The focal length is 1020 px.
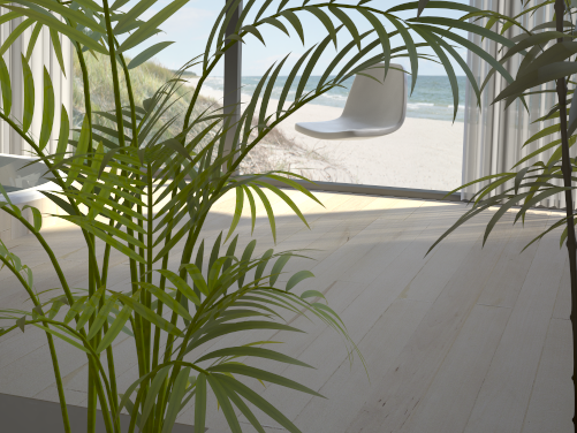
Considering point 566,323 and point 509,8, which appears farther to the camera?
point 509,8

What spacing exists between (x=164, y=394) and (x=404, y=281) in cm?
216

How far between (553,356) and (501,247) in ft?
4.30

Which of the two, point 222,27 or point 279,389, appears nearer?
point 222,27

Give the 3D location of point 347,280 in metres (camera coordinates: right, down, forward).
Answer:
(0.20, 0.21, 3.45)

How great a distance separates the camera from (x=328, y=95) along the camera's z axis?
15362 mm

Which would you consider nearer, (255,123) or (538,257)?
(538,257)

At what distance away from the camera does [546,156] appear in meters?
4.72

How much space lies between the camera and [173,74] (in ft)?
49.4

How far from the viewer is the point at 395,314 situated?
3075 mm

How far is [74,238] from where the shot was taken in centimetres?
394

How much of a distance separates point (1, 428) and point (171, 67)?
42.7 ft

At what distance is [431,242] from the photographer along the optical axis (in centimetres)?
407

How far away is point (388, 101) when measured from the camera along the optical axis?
4.65 m

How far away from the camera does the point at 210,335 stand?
4.23 feet

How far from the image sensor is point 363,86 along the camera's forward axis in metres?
4.75

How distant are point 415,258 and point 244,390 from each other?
2.62 meters

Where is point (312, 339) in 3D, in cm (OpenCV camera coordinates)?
(7, 33, 282)

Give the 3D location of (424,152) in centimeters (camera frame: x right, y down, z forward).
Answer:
(204, -97, 1534)

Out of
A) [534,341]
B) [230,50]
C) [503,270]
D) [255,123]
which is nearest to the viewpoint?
[534,341]

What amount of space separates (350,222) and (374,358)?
69.3 inches

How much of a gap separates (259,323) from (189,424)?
101 centimetres

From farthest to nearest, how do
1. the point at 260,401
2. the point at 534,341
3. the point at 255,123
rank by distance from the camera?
the point at 255,123
the point at 534,341
the point at 260,401
